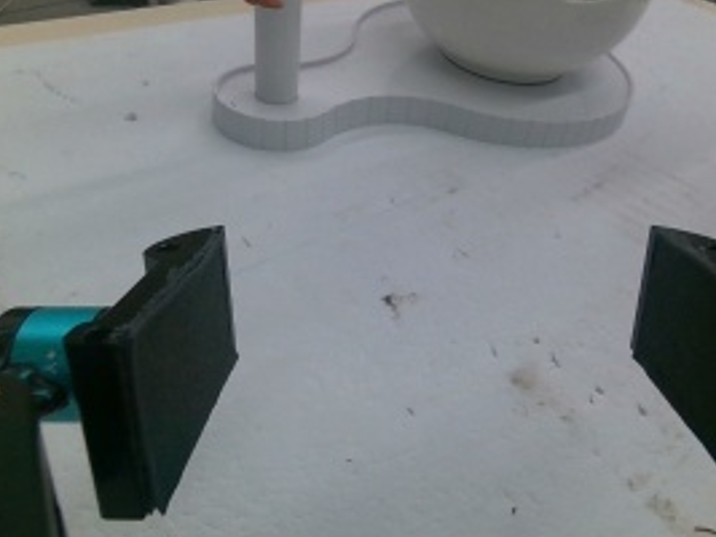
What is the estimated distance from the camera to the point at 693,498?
0.525ft

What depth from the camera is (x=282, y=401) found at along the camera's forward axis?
0.556 feet

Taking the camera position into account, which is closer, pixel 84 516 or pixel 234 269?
pixel 84 516

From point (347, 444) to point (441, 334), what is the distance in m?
0.052

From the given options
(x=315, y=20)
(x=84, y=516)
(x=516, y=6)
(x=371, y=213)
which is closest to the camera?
(x=84, y=516)

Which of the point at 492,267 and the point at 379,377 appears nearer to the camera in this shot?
the point at 379,377

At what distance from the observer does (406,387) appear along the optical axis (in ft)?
0.582

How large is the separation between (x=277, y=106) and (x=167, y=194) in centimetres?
6.8

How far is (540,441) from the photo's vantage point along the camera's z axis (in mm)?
168

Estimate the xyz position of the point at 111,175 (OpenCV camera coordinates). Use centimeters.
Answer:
(-9.8, -3.7, 23.6)

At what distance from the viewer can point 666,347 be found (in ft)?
0.314

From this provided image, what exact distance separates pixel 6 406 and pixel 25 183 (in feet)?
0.633

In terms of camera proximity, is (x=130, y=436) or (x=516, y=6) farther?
(x=516, y=6)

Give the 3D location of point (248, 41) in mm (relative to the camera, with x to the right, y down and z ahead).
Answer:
(-65, -134, 344)

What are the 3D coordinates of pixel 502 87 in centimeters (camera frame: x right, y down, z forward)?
(7.8, -9.7, 30.8)

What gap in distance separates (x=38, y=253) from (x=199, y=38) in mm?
188

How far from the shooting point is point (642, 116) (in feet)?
1.096

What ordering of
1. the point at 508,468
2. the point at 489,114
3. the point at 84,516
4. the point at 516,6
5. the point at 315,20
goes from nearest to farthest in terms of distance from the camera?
the point at 84,516, the point at 508,468, the point at 516,6, the point at 489,114, the point at 315,20

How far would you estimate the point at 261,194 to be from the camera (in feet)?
0.780

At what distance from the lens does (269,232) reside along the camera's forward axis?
222 millimetres

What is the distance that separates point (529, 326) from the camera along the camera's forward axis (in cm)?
20.1

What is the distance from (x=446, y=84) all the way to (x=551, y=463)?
0.204 metres

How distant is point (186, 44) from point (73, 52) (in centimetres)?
5.8
